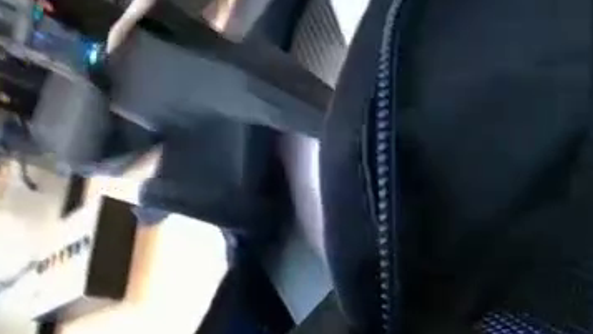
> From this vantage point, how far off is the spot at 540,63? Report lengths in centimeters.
I'd say 10.1 cm.
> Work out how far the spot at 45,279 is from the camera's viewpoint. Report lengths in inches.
It's roughly 23.0 in from the lens.
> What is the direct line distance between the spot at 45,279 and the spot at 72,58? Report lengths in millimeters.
Approximately 493 mm.
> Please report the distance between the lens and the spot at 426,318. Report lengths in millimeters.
Its depth is about 85 mm.
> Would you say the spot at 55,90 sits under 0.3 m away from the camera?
yes
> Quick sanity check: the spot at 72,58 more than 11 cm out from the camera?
yes
